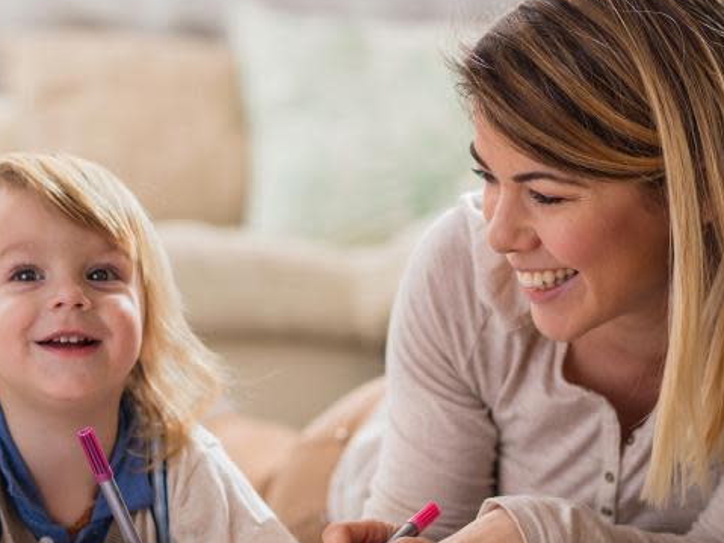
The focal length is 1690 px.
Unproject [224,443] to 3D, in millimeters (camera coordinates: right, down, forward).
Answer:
(-163, 204, 1997)

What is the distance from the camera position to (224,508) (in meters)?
1.44

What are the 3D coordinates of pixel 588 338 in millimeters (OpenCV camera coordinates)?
(202, 59, 1521)

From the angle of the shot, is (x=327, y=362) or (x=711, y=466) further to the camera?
(x=327, y=362)

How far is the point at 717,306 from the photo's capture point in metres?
1.32

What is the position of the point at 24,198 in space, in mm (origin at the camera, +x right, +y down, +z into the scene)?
(-291, -63, 1443)

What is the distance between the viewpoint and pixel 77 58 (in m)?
3.12

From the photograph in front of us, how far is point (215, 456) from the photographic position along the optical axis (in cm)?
149

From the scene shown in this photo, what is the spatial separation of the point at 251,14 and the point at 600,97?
2.05m

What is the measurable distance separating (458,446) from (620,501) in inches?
5.8

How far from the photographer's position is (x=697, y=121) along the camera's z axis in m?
1.30

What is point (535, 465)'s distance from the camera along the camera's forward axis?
1.52m

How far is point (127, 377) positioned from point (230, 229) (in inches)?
62.8

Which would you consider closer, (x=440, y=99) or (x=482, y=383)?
(x=482, y=383)

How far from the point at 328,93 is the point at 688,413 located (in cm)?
182

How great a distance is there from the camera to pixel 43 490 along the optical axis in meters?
1.45

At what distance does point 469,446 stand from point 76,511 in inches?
13.9

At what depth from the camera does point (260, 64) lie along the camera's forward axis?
10.3 feet

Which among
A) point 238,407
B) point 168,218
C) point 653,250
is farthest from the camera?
point 168,218

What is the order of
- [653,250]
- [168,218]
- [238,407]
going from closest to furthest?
1. [653,250]
2. [238,407]
3. [168,218]

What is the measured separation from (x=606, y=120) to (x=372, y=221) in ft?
5.37

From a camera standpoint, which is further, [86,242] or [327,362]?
[327,362]

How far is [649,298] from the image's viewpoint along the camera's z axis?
1.46 meters
